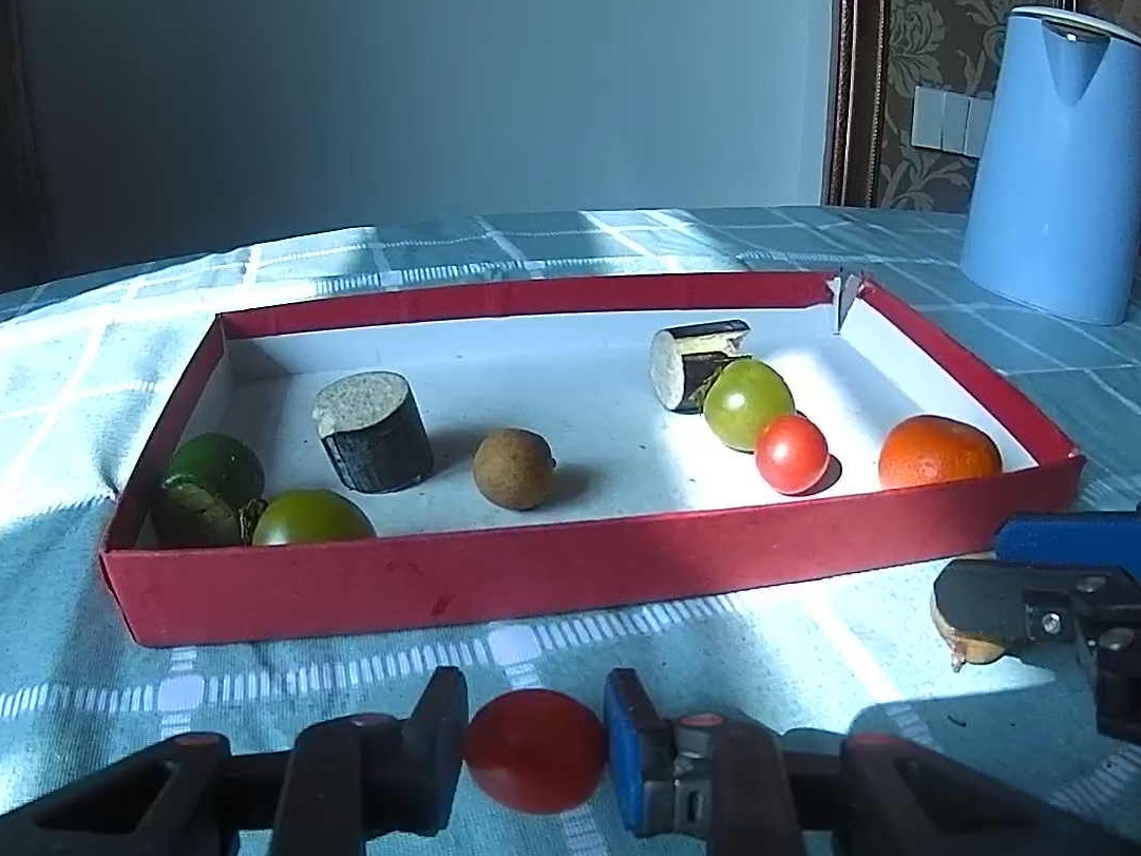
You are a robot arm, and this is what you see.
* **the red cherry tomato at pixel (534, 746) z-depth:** 0.14m
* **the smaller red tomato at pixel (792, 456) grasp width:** 0.03m
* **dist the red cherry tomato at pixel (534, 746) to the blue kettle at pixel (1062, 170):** 0.55m
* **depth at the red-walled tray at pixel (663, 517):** 0.20m
